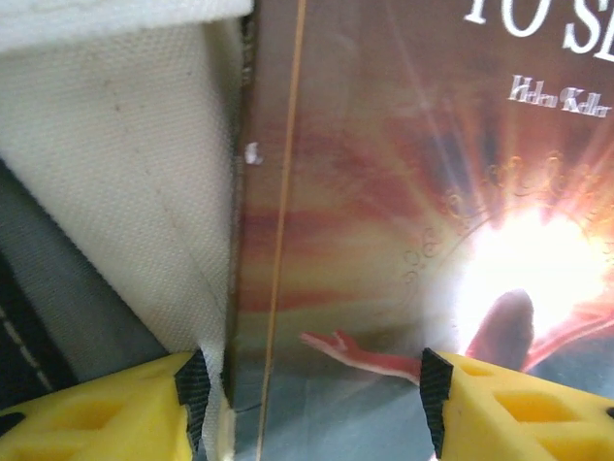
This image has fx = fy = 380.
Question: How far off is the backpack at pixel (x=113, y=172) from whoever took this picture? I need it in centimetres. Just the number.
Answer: 6.8

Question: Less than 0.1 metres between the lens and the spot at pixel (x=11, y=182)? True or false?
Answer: True

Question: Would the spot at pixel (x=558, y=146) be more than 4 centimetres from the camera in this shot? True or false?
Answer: True

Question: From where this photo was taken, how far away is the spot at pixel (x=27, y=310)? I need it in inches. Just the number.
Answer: 2.8

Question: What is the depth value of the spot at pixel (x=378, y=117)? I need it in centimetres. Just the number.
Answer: 7.3

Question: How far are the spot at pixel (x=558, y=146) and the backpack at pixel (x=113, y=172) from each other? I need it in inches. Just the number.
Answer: 4.0

